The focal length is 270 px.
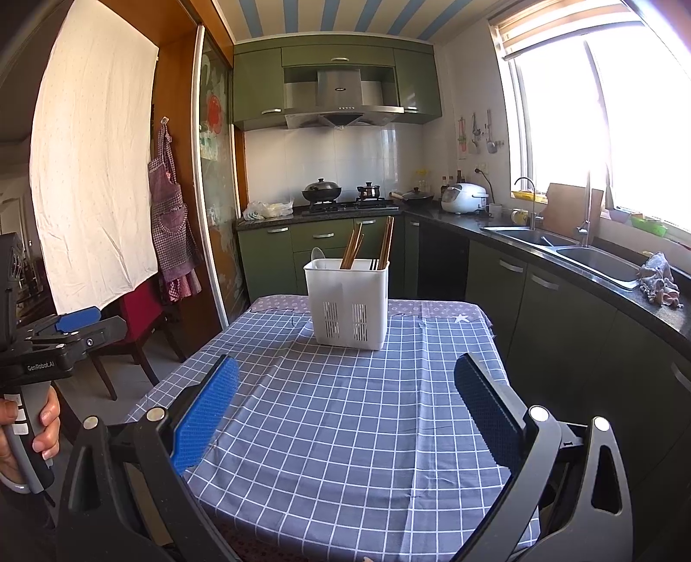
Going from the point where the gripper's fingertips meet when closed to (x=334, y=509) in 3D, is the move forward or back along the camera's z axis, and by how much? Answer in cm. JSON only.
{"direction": "forward", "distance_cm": 7.5}

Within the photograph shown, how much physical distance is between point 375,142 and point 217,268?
178.2 centimetres

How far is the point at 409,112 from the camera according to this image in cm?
177.2

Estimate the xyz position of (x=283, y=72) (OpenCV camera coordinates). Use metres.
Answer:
(-0.466, -1.669, 1.560)

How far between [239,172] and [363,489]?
7.480 feet

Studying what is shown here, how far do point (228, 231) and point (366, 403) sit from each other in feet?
5.466

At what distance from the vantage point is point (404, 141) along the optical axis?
2235 millimetres

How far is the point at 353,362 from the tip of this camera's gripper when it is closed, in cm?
33.5

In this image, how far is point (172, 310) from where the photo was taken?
146.5 cm

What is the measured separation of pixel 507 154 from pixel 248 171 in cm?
208.9

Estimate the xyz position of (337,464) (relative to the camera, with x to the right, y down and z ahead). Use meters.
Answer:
(-0.007, 0.210, 0.261)

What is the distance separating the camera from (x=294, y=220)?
1.856 meters

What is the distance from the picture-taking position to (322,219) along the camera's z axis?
1879mm

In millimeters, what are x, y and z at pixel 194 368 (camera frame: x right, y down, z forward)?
(-287, 160, 441)

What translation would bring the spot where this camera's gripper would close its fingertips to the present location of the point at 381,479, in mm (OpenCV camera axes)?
(41, 180, 108)

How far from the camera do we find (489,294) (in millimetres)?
1028

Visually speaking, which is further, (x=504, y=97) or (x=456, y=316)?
(x=504, y=97)

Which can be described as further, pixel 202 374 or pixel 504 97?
pixel 504 97

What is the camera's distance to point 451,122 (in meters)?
1.782

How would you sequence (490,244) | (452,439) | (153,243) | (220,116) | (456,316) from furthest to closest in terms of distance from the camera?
1. (220,116)
2. (153,243)
3. (490,244)
4. (456,316)
5. (452,439)

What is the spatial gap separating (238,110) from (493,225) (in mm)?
1958

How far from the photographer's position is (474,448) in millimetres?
254

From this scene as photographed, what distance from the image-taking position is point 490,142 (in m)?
1.457

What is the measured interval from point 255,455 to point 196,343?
1536mm

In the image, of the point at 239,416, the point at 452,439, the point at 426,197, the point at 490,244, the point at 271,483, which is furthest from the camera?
the point at 426,197

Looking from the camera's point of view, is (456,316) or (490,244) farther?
(490,244)

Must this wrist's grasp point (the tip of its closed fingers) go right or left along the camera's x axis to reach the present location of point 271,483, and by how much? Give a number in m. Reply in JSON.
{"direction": "left", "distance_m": 0.083}
